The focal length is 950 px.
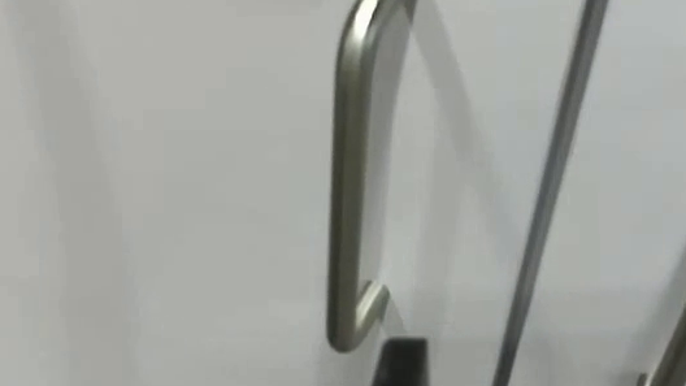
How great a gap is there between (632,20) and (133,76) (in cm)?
13.4

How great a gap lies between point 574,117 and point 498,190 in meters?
0.03

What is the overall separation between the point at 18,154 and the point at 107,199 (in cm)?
2.8

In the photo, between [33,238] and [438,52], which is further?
[33,238]

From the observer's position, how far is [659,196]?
22.3 centimetres

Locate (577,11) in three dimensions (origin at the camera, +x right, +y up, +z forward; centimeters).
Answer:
(5.1, 4.0, 20.6)

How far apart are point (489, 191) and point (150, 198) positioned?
10.6 centimetres

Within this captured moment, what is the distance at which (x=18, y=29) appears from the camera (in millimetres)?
275

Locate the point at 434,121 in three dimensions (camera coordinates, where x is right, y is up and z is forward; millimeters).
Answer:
(23, 18, 236)

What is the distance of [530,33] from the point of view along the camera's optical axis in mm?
213

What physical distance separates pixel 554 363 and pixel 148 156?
0.13 meters

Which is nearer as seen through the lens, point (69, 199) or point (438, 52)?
point (438, 52)

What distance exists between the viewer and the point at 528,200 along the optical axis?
23.9 cm

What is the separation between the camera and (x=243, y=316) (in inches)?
12.08

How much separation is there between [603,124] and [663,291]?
0.161 feet

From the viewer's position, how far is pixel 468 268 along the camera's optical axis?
259 millimetres

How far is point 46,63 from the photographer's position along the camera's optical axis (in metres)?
0.28

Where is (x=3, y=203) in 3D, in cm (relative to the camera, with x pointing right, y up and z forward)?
(-10.3, -0.4, 31.8)

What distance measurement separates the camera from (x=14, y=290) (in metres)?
0.34

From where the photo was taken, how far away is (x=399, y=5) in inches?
8.23
